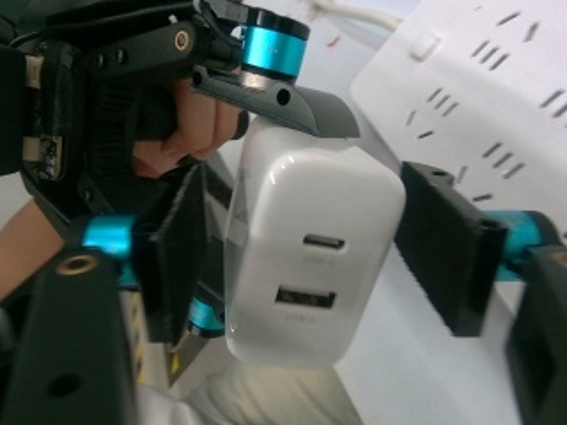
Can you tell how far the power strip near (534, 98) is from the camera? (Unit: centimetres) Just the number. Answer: 14.4
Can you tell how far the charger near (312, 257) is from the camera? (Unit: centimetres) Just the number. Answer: 8.8
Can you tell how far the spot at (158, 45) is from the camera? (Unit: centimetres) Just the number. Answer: 11.0
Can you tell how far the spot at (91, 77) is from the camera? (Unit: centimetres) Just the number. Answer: 12.8
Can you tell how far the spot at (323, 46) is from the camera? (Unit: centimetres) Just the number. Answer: 31.1
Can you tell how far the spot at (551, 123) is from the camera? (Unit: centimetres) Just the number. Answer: 13.7
